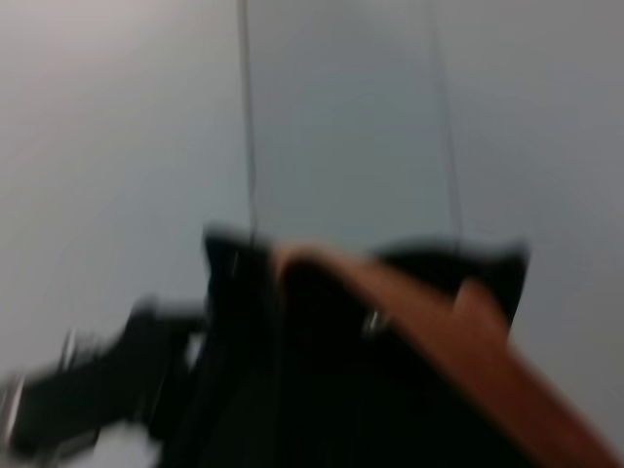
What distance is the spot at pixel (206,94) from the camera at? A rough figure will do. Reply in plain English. From the viewpoint of this photo, the spot at pixel (206,94) is 88 centimeters away.
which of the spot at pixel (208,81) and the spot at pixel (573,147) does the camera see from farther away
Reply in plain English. Checking the spot at pixel (208,81) against the spot at pixel (573,147), the farther from the camera turns out to be the spot at pixel (208,81).
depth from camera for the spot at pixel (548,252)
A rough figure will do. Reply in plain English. The distance between the camera and the spot at pixel (548,252) comes out to 52 centimeters.
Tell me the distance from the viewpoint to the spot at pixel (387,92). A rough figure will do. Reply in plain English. From where the picture was taken, the spot at pixel (387,92) is about 67 centimeters away.
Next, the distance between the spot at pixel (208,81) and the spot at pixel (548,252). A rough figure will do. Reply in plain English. A straight line from the spot at pixel (208,81) to the spot at pixel (548,252) would be 57 centimeters long.
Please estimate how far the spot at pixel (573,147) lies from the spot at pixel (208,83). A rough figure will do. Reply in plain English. As the crow flies, the spot at pixel (573,147) to the spot at pixel (208,83) is 56 centimeters.
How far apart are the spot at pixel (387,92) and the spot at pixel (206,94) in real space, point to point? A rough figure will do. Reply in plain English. The vector from the spot at pixel (387,92) to the spot at pixel (206,94) has a length of 33 centimeters.
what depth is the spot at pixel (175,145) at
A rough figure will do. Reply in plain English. The spot at pixel (175,145) has a depth from the camera of 86 centimeters.
